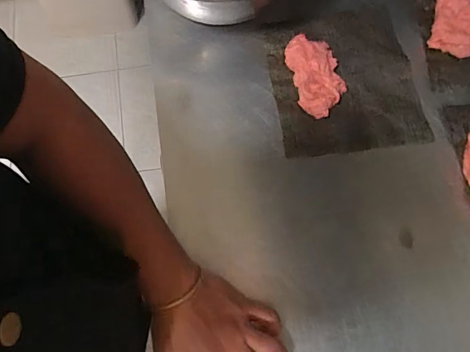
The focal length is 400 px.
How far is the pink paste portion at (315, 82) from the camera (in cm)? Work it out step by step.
Opposite edges: (299, 34), (326, 117)
Actual span ≈ 11.7 cm
Span in the image = √((326 - 299)² + (117 - 34)²) = 87 px
Distance = focal length · actual span / span in the image = 400 · 11.7 / 87 = 53.8 cm
